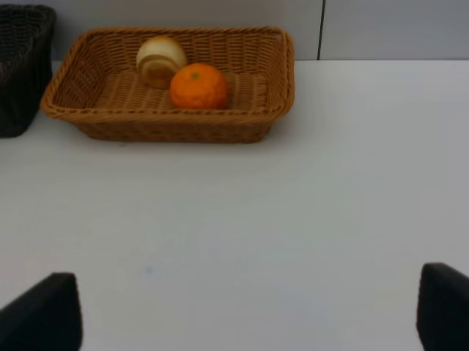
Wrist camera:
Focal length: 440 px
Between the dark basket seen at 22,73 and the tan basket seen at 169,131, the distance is 18.7 cm.
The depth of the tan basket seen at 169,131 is 52.1 cm.
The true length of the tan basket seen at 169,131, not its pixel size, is 29.1 cm.
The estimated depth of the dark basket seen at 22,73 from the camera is 52.7 cm.
